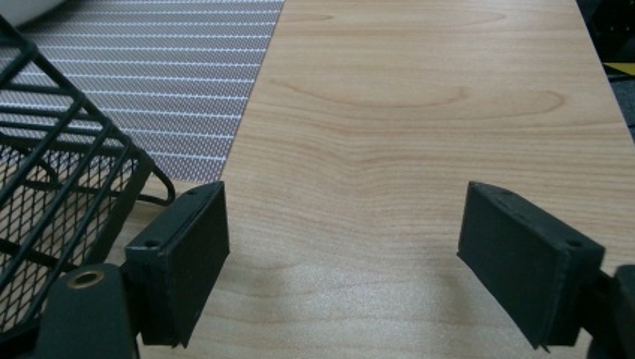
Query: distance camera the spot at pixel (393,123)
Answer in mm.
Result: 152 millimeters from the camera.
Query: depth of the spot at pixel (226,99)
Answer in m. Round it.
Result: Roughly 0.17 meters.
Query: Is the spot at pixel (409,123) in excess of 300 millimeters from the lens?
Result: no
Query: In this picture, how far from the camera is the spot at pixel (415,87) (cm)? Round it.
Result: Around 16 centimeters.
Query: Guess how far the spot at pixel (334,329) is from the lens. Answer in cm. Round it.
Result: It's roughly 11 centimeters from the lens.
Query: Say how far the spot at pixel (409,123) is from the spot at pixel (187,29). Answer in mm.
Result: Looks like 155 millimeters.
